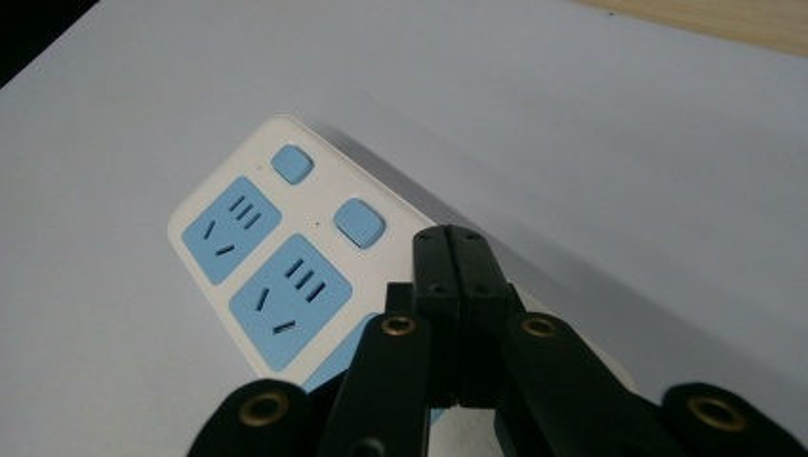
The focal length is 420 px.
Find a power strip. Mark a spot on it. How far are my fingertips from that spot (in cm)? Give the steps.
Where the fingertips would meet: pixel (436, 252), depth ≈ 11.2 cm
Power strip: pixel (292, 231), depth ≈ 14.3 cm
Forward = object depth − fingertip depth = 14.3 − 11.2 = 3.1 cm
Right of the fingertips ≈ -4.7 cm
Down from the fingertips ≈ -0.5 cm
Distance = √(forward² + right² + down²) = √(3.1² + (-4.7)² + (-0.5)²) = 5.7 cm
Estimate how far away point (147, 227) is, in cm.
21.5
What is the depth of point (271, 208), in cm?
15.1
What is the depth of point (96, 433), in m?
0.17
